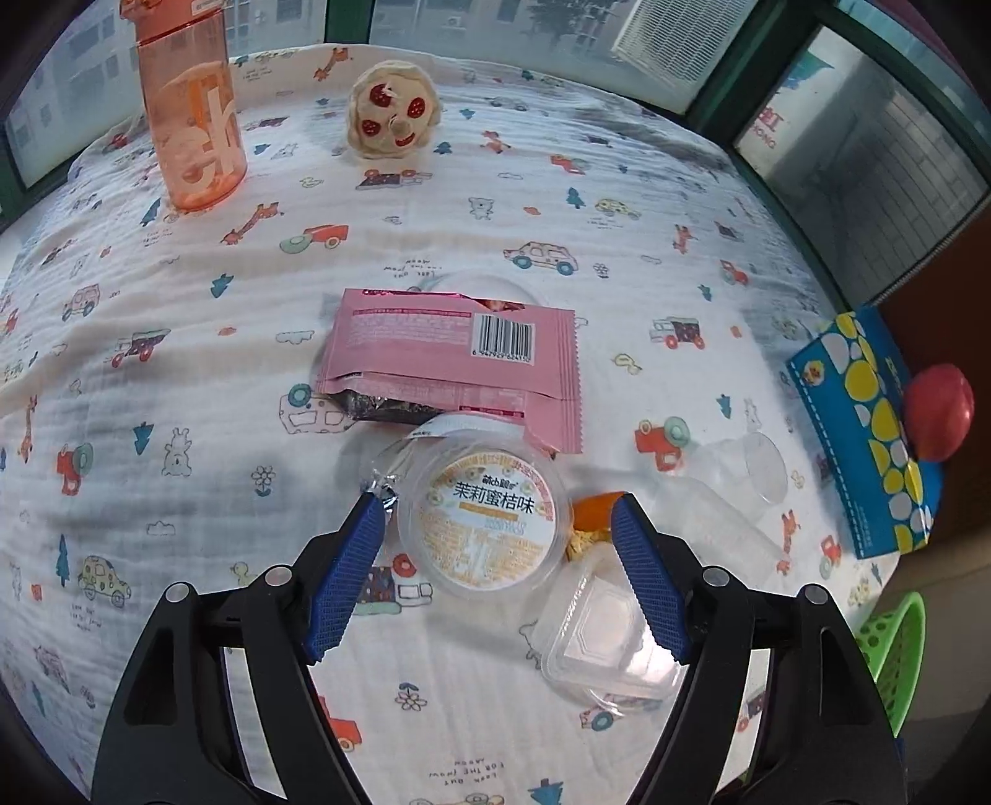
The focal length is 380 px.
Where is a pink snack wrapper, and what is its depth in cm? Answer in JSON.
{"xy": [459, 366], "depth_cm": 17.2}
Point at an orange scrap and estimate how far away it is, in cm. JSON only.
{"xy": [592, 517], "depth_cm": 16.9}
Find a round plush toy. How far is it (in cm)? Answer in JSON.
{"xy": [394, 115], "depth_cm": 22.1}
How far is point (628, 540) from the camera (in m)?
0.100
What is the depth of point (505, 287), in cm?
21.4
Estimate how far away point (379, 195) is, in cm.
24.7
